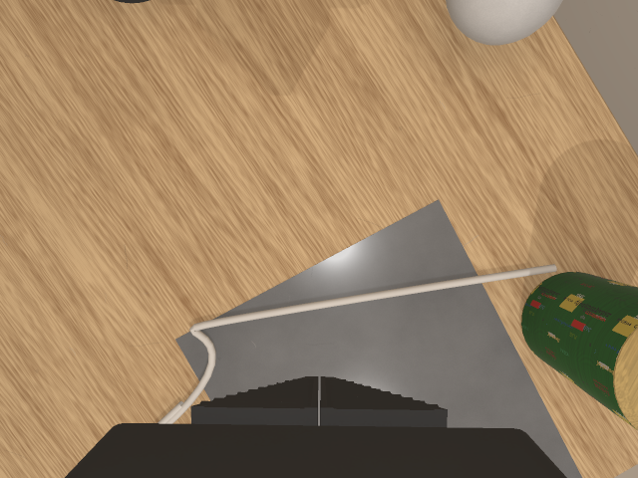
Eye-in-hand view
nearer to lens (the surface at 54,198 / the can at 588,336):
the can at 588,336
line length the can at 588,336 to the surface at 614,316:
18 millimeters
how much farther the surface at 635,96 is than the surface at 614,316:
374 millimeters
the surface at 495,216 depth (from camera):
307 millimeters
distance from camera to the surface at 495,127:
301 millimeters
